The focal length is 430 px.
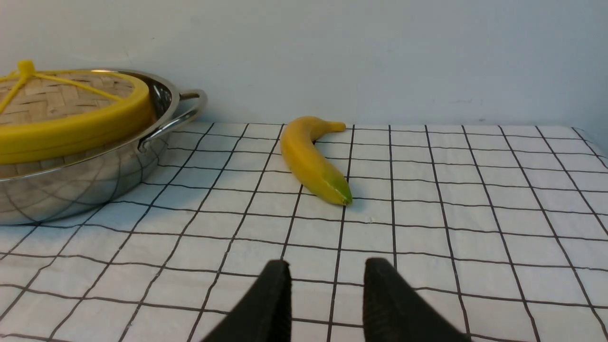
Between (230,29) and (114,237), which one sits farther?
(230,29)

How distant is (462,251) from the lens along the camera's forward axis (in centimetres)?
37.8

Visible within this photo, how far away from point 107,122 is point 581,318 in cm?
42.9

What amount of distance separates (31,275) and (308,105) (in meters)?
0.373

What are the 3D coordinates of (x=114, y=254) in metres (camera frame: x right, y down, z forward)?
(-0.175, 0.067, 0.382)

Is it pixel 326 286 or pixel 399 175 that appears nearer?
pixel 326 286

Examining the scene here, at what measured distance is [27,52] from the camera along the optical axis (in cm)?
57.8

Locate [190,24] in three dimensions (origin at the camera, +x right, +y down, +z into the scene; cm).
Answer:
(-15.4, -19.3, 54.3)

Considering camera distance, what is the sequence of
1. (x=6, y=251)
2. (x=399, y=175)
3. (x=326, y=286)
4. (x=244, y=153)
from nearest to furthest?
(x=326, y=286)
(x=6, y=251)
(x=399, y=175)
(x=244, y=153)

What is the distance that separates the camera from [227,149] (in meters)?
0.545

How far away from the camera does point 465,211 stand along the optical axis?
16.85 inches

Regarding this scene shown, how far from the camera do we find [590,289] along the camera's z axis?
0.339 metres

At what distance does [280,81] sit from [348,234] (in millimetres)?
264

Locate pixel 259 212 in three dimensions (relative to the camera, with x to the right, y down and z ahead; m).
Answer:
(-0.054, 0.034, 0.431)

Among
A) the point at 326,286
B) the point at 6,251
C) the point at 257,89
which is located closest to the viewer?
the point at 326,286

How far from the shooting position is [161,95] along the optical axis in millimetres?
520

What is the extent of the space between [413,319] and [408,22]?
1.637 feet

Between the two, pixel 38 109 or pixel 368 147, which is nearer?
pixel 38 109

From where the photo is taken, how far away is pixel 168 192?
46.3cm

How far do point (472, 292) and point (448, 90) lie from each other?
314mm

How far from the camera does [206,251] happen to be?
38.3 centimetres

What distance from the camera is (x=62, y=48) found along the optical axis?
1.874 feet

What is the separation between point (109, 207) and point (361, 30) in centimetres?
35.3
